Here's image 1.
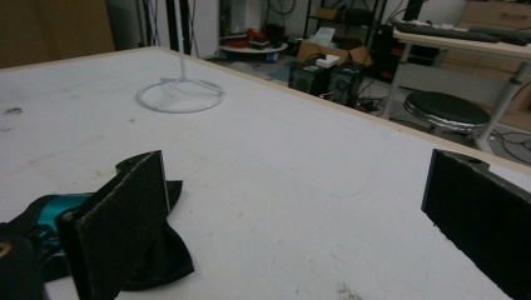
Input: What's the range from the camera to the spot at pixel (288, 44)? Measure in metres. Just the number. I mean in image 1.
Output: 3.18
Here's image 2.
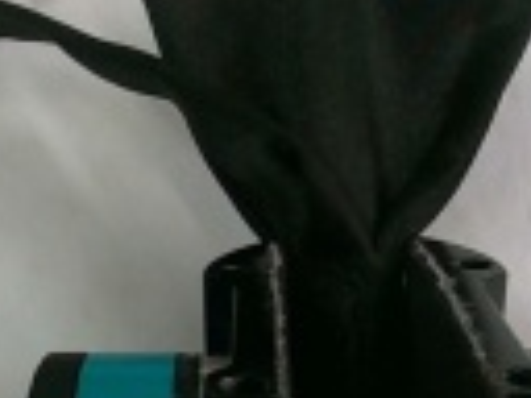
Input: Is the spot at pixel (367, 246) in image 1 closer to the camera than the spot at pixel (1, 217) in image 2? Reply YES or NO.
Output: NO
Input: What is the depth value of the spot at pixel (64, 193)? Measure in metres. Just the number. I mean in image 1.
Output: 0.24
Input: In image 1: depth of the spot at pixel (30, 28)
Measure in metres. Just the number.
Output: 1.47
